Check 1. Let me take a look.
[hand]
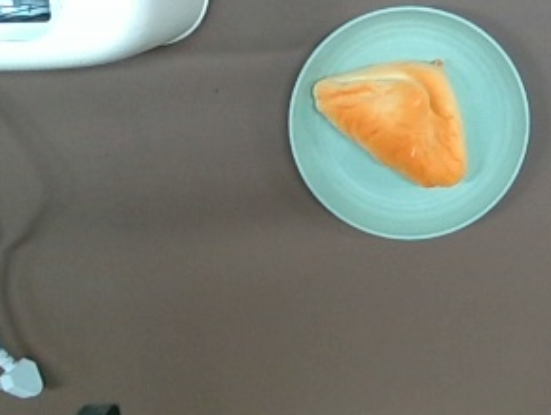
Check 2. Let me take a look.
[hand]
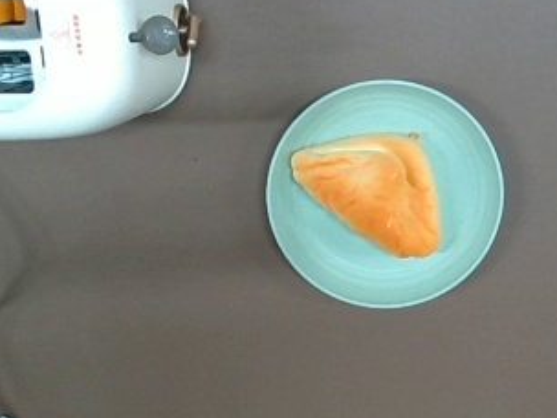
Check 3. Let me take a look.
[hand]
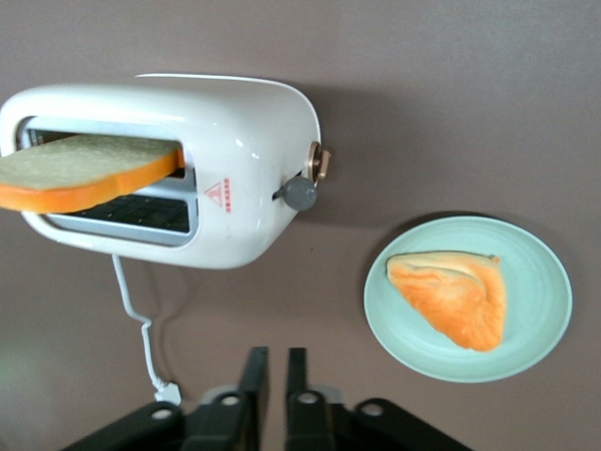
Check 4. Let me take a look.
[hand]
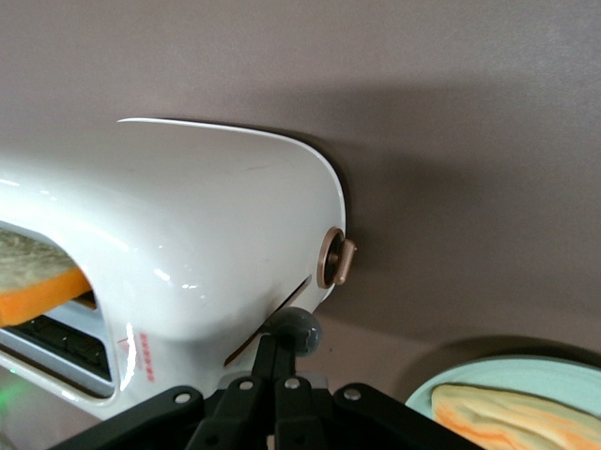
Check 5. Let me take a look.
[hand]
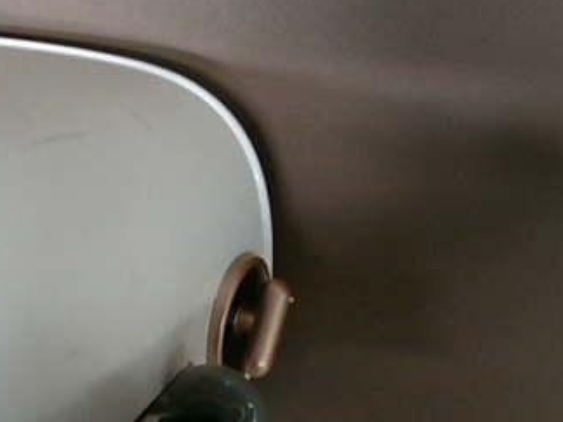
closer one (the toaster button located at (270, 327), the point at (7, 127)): the point at (7, 127)
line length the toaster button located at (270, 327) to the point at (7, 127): 10 centimetres
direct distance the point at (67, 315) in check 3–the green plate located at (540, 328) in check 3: 64 centimetres
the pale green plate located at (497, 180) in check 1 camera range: 60 centimetres
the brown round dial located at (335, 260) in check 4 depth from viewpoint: 22 centimetres
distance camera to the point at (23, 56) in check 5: 23 centimetres
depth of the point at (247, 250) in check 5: 22 centimetres
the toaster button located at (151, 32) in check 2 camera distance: 46 centimetres
